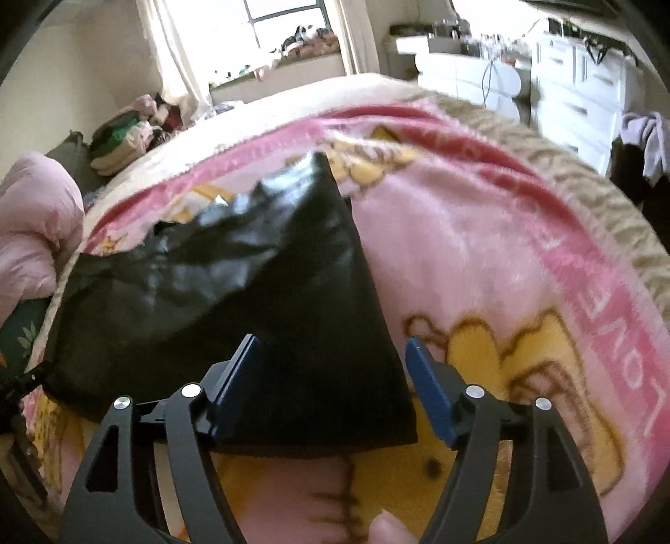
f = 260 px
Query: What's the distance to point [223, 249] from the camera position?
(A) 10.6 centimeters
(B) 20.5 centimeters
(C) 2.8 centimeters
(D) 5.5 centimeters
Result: B
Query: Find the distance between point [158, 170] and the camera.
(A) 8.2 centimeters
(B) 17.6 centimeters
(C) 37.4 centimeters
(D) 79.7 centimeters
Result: D
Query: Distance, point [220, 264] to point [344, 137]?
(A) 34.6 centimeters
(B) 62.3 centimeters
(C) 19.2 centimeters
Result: A
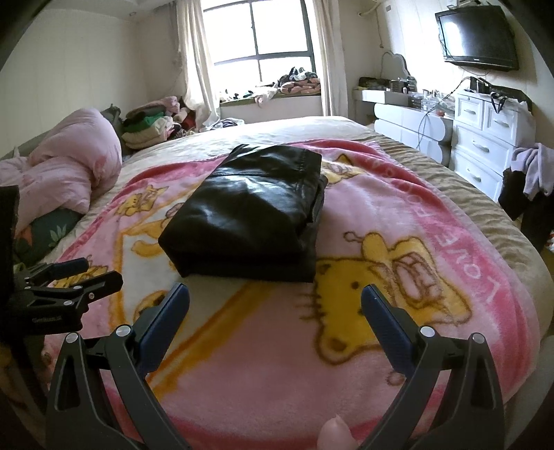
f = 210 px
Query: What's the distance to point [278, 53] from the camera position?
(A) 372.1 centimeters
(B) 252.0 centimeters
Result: B
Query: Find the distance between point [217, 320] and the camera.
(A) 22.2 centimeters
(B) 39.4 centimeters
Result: A
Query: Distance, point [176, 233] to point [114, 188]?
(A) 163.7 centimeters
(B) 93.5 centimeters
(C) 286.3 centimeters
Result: B
